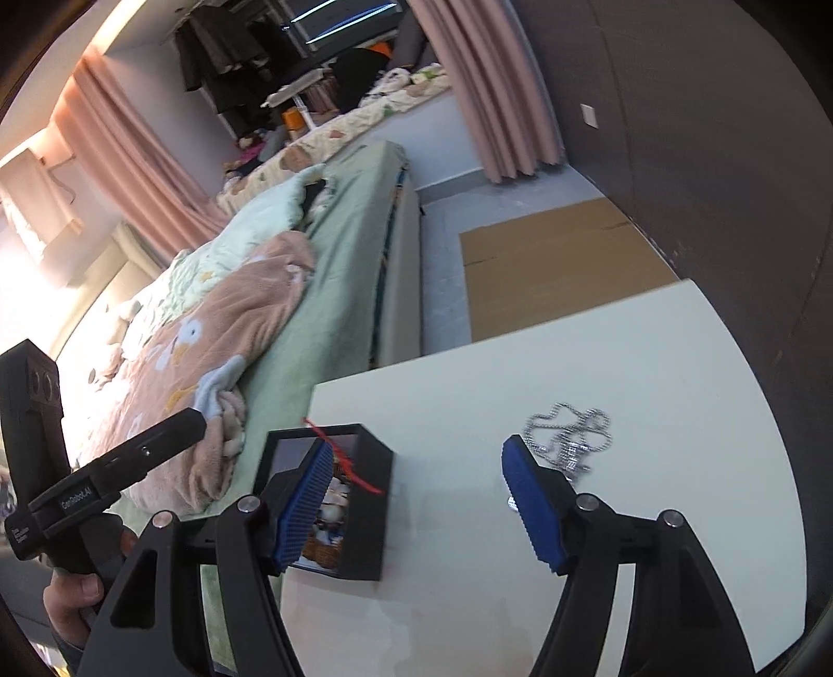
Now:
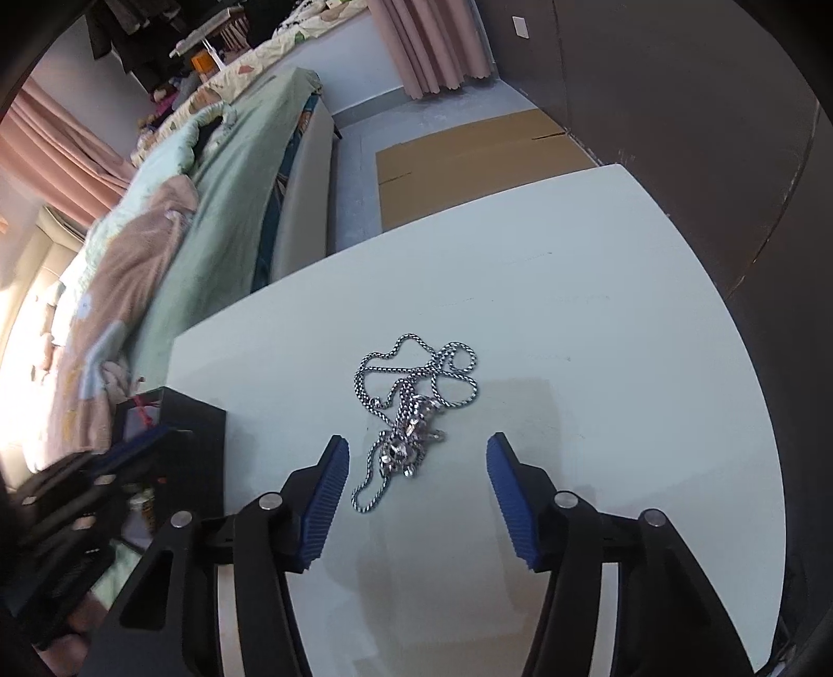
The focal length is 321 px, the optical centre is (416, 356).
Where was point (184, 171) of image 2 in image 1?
[293, 226]
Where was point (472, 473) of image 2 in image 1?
[608, 492]
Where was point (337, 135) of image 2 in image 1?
[420, 211]
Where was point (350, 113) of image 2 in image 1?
[432, 191]
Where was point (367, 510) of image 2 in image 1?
hidden
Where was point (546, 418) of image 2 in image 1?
[651, 456]
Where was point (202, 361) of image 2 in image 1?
[358, 409]
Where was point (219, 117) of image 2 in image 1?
[322, 181]
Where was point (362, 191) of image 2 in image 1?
[448, 271]
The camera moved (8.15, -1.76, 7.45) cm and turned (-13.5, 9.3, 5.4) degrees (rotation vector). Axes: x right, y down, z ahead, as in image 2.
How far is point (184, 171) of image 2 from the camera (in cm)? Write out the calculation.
Match in image 1: (293, 226)
Lens distortion: too large to triangulate
Depth ≈ 49.8 cm
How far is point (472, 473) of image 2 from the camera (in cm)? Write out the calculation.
Match in image 1: (608, 492)
Lens distortion: too large to triangulate
Depth ≈ 13.9 cm
